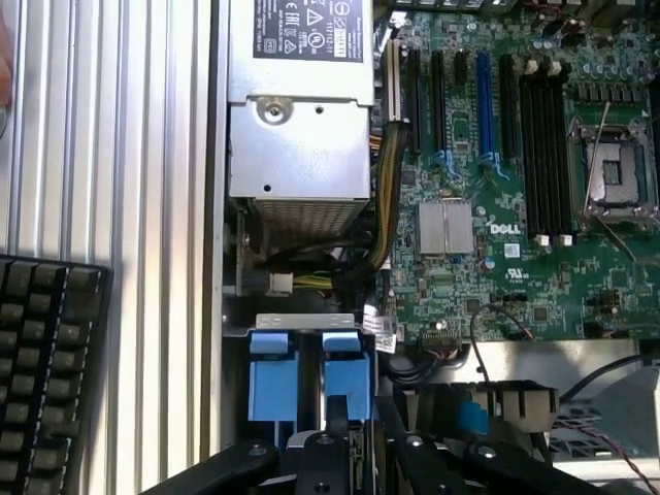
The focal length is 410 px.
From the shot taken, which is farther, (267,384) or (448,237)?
(448,237)

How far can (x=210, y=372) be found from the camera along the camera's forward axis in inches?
6.42

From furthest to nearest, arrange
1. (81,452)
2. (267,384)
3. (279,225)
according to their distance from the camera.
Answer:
(81,452) > (279,225) > (267,384)

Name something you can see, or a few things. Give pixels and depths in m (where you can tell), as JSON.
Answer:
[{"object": "disk", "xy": [345, 373], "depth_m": 0.180}, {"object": "small loose connector", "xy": [276, 281]}]

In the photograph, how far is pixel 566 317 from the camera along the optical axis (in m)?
0.332

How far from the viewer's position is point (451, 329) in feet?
1.058

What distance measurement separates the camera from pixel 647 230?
344 millimetres

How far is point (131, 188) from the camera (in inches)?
13.19

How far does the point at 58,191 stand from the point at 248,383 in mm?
256

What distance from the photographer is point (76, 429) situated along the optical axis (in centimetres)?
29.2

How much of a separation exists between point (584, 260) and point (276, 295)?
0.872 feet

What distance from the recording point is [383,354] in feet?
1.040

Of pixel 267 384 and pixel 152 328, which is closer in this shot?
pixel 267 384

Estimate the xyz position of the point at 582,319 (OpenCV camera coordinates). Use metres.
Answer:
(0.209, 0.055, 0.333)

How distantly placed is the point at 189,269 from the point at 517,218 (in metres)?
0.275

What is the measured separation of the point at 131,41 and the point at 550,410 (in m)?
0.426

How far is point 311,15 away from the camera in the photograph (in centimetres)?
18.3

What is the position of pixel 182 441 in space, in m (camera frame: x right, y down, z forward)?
(-0.118, 0.152, 0.322)
